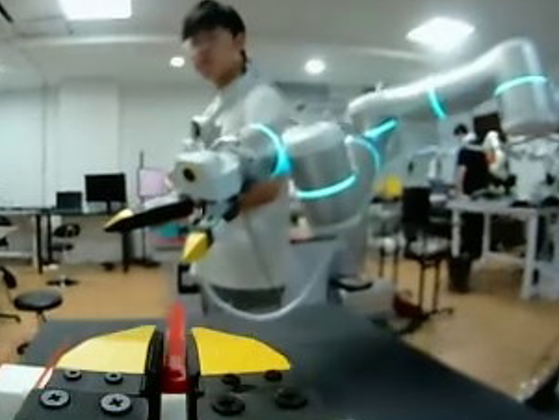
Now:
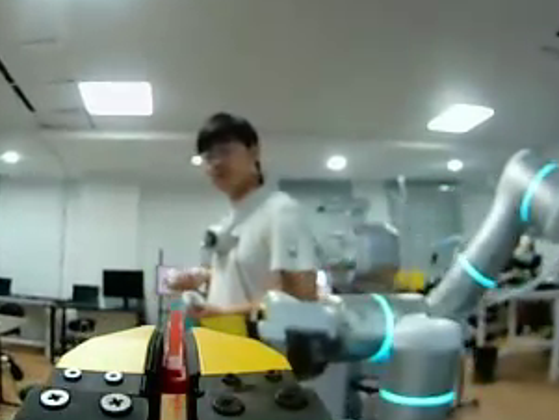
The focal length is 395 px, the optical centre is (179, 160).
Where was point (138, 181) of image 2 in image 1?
[117, 84]
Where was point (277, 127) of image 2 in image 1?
[260, 29]
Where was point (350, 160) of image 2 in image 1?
[328, 65]
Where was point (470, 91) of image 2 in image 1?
[451, 7]
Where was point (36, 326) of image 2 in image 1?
[23, 235]
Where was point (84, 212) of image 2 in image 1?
[64, 118]
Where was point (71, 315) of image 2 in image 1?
[56, 221]
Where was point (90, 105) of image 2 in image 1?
[68, 10]
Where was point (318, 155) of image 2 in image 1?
[297, 58]
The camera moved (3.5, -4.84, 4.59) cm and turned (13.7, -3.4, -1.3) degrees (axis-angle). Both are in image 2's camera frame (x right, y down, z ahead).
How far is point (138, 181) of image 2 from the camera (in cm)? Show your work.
Same point in image 1: (117, 84)
Lens distortion: small
Without the rotation = (117, 84) rotated by (-13.7, 3.4, 1.3) degrees = (142, 179)
Disparity in x = 142 - 138 = 4 px, too small to triangulate
Estimated depth ≈ 551.5 cm
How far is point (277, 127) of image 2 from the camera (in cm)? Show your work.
Same point in image 1: (260, 29)
Lens distortion: too large to triangulate
Estimated depth ≈ 412.2 cm
